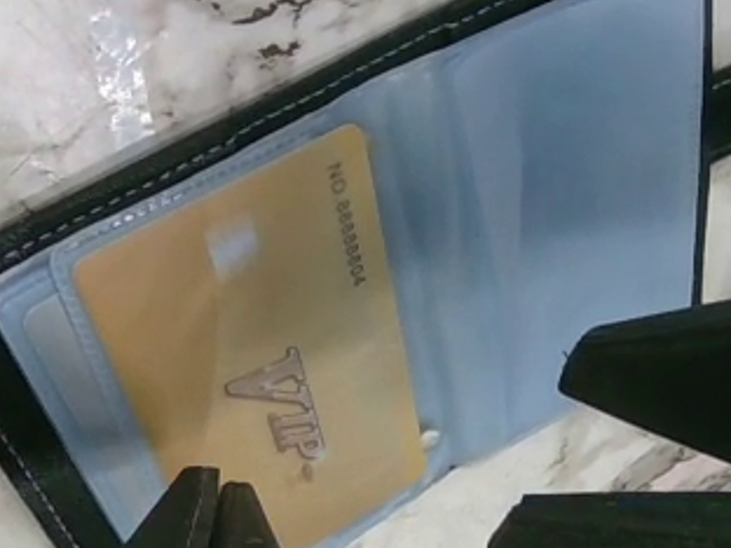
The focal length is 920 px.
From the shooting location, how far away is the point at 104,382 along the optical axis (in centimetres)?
14.7

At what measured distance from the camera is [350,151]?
0.159 metres

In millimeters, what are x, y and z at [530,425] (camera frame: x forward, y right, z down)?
(216, 38, 35)

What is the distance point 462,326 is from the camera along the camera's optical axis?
19.0 centimetres

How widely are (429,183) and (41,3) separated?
7.3cm

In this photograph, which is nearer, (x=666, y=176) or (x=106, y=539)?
(x=106, y=539)

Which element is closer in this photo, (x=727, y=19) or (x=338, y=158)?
(x=338, y=158)

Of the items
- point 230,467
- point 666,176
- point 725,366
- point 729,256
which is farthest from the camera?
point 729,256

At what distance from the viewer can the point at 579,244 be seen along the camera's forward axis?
19.4 cm

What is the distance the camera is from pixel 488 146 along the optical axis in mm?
173

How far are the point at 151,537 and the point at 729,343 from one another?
92 millimetres

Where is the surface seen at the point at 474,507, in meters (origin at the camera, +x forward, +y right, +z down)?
(0.232, 0.027, 0.059)

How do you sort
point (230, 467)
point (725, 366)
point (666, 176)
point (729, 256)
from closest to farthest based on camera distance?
point (725, 366)
point (230, 467)
point (666, 176)
point (729, 256)

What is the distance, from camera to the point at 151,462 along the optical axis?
159mm

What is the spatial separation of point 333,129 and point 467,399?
0.072 metres

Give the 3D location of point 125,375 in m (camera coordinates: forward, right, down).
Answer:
(0.149, -0.040, 0.017)

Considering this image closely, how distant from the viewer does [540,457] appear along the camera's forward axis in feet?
0.779

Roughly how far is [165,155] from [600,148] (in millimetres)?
85

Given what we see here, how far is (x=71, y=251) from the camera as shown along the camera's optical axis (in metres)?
0.137

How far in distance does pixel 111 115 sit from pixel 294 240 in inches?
1.46

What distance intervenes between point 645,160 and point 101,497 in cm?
12.3

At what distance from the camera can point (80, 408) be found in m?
0.147

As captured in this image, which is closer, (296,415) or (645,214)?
(296,415)
